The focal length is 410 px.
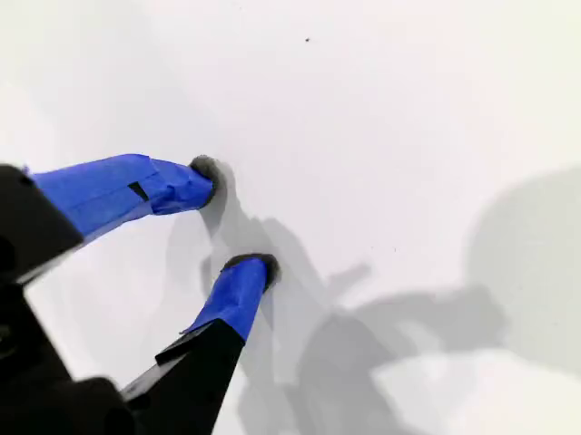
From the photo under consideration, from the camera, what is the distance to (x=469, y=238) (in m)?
0.116

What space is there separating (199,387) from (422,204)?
78 mm

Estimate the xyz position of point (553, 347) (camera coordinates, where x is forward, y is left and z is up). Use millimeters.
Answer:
(111, -70, -35)

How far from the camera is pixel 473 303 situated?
0.393ft

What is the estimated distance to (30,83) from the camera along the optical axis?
210 mm

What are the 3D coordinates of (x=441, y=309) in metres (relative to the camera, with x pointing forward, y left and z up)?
(0.125, -0.045, -0.028)

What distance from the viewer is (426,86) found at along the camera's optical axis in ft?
0.370

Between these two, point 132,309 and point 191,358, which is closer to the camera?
point 191,358

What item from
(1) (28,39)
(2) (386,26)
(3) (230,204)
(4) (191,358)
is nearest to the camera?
(4) (191,358)

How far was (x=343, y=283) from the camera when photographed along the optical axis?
5.52 inches

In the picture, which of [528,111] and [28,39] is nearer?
[528,111]

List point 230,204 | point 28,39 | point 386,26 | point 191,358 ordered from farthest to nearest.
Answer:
point 28,39 > point 230,204 > point 386,26 > point 191,358

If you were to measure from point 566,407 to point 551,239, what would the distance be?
48 mm

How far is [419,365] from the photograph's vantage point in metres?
0.133

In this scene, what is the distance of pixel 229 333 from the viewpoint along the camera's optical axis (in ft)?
0.329

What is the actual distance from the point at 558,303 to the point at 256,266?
0.280ft

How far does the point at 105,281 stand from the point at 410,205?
16.4 cm

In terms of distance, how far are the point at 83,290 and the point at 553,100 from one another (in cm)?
22.9

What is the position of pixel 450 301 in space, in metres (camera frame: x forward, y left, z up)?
(0.123, -0.047, -0.025)

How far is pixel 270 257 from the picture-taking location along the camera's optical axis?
0.154 m

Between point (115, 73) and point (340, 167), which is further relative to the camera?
point (115, 73)

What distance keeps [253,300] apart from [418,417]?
0.071 m

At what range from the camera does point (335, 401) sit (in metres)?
0.155
